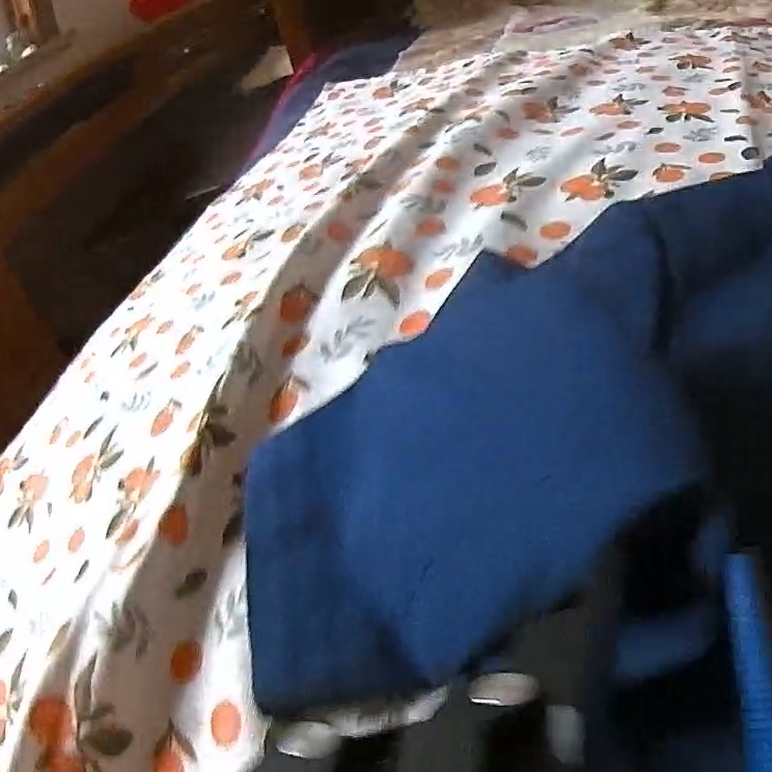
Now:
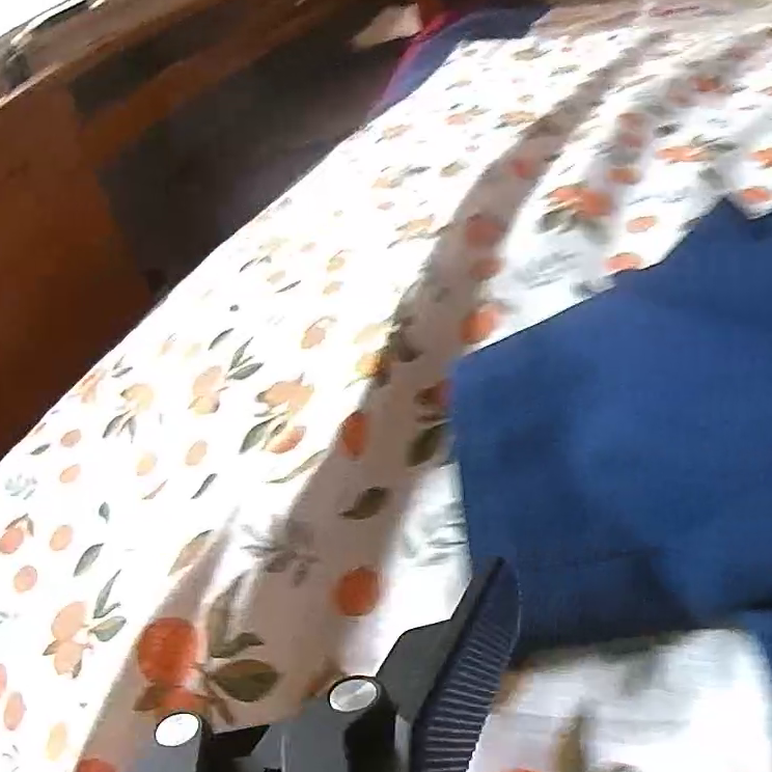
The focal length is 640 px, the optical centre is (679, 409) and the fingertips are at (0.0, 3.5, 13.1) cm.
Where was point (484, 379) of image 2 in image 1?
[272, 466]
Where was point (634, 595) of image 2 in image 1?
[376, 664]
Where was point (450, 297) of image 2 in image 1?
[263, 377]
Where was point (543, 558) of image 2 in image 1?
[306, 633]
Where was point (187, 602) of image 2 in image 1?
[61, 679]
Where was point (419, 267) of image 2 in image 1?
[231, 353]
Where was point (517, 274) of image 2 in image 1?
[318, 347]
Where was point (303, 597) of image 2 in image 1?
[144, 668]
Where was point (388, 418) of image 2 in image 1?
[205, 504]
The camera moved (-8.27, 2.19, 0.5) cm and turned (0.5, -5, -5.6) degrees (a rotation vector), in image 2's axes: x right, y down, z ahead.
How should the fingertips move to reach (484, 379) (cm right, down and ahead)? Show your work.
Match in image 1: (272, 466)
Lens distortion: too large to triangulate
Estimated depth ≈ 24.7 cm
Right of the camera ≈ -7.8 cm
Down from the camera ≈ -1.2 cm
From the fingertips = (right, down, depth) - fingertips = (-7.8, -1.2, 24.7) - (0.0, 3.5, 13.1) = (-7.8, -4.7, 11.6) cm
Between the fingers? no
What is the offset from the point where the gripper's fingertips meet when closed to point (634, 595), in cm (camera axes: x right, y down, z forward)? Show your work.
Match in image 1: (376, 664)
Lens distortion: too large to triangulate
Estimated depth ≈ 19.5 cm
Right of the camera = (x - centre x) · depth / focal length = (634 - 679) · 19.5 / 640 = -1.4 cm
Down from the camera = (y - centre y) · depth / focal length = (595 - 409) · 19.5 / 640 = 5.7 cm
From the fingertips = (right, down, depth) - fingertips = (-1.4, 5.7, 19.5) - (0.0, 3.5, 13.1) = (-1.4, 2.2, 6.4) cm
Between the fingers? no
